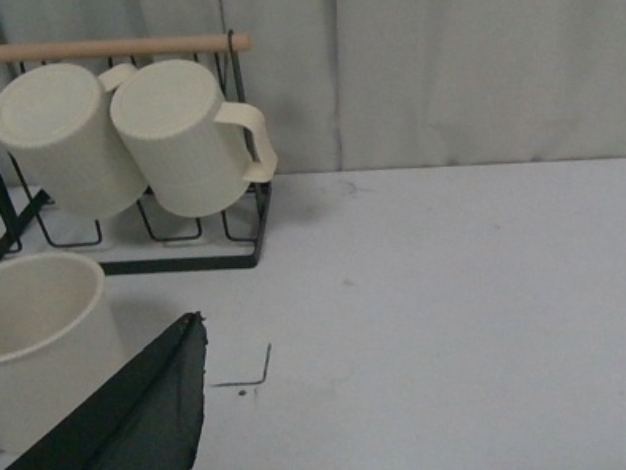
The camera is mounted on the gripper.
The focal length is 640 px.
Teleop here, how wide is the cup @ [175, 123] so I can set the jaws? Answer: 8.5 centimeters
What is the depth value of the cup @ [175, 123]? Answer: 42.2 centimeters
